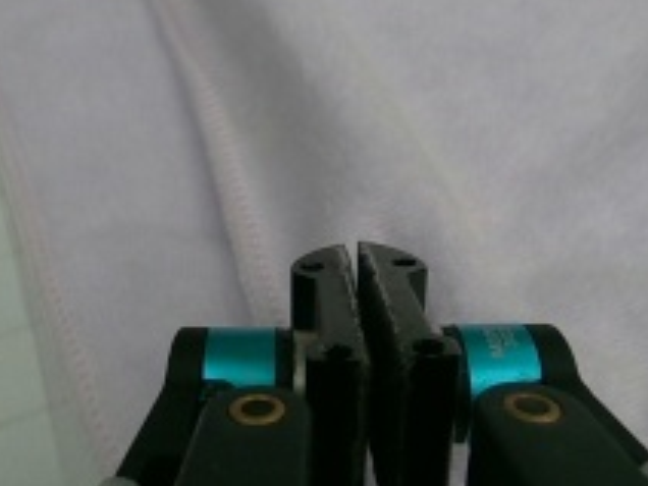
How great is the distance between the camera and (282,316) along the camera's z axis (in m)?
0.114

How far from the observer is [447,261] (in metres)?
0.135

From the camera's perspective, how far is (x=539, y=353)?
8.2cm

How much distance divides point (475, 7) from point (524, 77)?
3.0 centimetres

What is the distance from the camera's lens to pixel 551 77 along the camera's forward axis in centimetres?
16.9

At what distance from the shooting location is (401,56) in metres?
0.175

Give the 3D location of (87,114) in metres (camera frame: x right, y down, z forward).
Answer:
(-0.060, -0.032, 0.166)

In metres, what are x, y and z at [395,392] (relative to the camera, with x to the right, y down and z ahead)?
(0.009, 0.018, 0.081)

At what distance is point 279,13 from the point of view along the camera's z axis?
0.590 feet

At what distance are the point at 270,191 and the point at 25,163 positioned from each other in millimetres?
60

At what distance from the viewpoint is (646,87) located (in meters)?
0.166

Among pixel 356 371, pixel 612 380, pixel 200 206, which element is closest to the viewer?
pixel 356 371

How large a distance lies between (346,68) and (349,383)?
0.355 ft

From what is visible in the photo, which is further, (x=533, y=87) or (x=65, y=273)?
(x=533, y=87)

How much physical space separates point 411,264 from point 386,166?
53 mm

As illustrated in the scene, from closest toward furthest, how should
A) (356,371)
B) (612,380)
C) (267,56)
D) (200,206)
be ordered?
(356,371) < (612,380) < (200,206) < (267,56)

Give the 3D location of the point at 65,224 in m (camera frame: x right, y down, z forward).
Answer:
(-0.058, -0.004, 0.145)

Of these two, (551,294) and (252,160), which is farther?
(252,160)

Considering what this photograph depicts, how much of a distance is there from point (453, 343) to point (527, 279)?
61 mm

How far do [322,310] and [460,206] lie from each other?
0.216 ft

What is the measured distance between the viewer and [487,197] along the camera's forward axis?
14.7cm

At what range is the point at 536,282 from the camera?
13.4 cm

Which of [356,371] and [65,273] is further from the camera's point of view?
[65,273]
